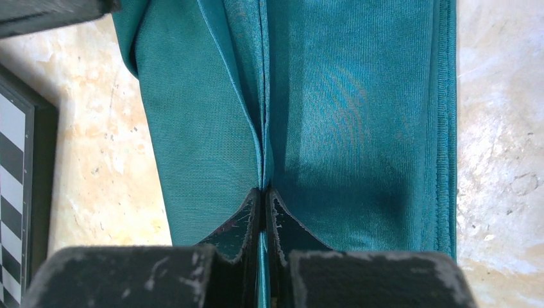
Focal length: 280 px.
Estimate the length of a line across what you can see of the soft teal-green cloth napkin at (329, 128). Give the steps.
True span ≈ 16.3 cm
Endpoints: (149, 128), (455, 128)
Span in pixels = 455 - 149 = 306 px
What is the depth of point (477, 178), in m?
0.11
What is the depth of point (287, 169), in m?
0.14
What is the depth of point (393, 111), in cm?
11.6
